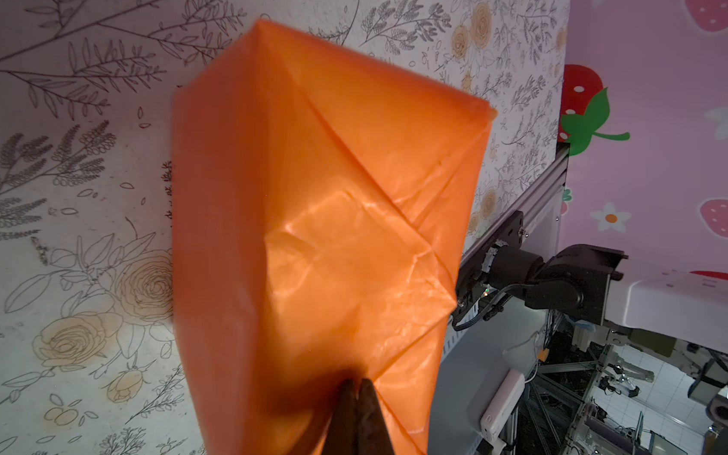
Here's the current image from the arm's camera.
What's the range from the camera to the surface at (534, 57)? 38.4 cm.
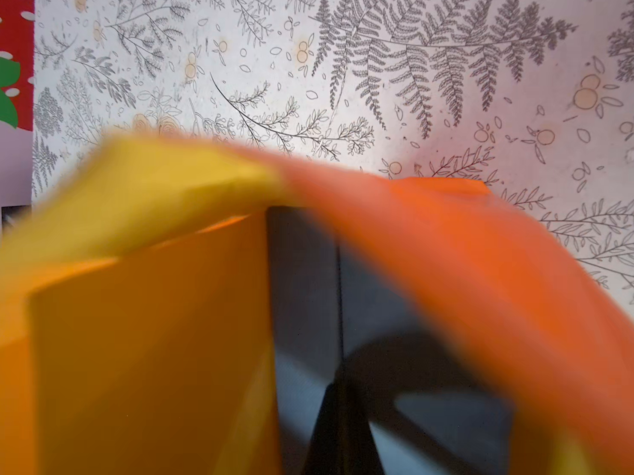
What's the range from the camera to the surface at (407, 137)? 19.4 cm.
